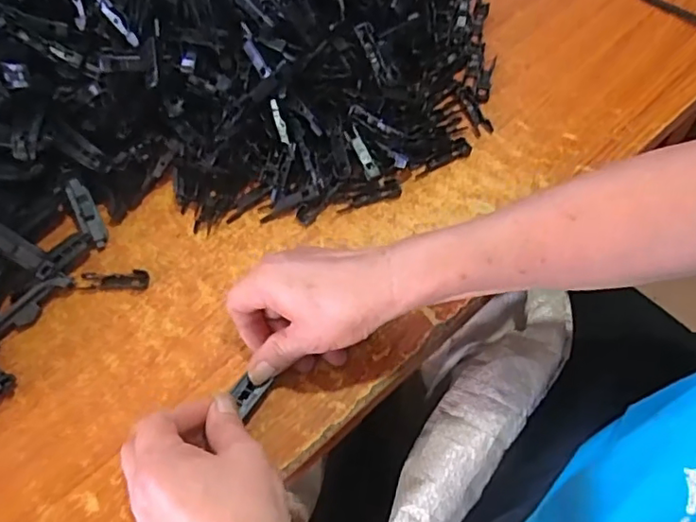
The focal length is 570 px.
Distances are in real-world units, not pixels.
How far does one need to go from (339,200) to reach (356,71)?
115 mm

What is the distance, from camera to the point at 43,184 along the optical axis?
17.88 inches

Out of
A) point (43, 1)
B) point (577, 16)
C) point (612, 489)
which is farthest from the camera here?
point (577, 16)

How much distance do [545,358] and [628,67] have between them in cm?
27.6

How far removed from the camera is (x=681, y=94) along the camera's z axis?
50.5 centimetres

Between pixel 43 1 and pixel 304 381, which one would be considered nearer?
pixel 304 381

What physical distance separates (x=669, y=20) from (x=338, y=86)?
1.071 ft

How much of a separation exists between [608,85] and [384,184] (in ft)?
0.737

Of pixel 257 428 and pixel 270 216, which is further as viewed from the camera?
pixel 270 216

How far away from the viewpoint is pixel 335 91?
485 mm

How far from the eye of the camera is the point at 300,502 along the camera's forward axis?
509mm

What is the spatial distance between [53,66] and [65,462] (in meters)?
0.306

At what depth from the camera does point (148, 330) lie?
0.424 m

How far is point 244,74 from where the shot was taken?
46.8cm

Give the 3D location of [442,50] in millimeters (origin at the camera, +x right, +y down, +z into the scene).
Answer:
(87, -194, 528)

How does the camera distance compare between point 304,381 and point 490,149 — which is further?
point 490,149

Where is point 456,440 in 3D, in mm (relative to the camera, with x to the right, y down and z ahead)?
(85, 141, 449)

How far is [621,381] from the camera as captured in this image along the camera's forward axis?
51.1cm

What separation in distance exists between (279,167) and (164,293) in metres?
0.137

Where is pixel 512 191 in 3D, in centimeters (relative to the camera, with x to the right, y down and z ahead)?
(13.3, -5.6, 46.6)

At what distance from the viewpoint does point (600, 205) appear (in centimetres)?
31.6

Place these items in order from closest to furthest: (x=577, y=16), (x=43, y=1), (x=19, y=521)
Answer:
(x=19, y=521) → (x=43, y=1) → (x=577, y=16)

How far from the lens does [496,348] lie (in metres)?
0.488
